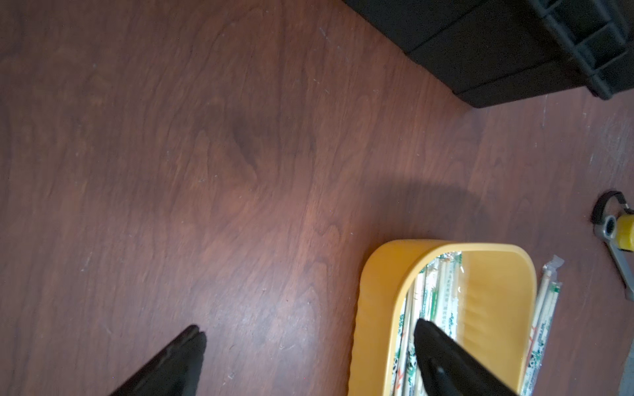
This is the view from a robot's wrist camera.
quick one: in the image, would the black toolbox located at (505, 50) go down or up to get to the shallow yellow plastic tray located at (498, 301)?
Down.

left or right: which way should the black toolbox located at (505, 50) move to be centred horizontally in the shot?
Left.

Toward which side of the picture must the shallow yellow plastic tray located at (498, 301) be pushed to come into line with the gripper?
Left.

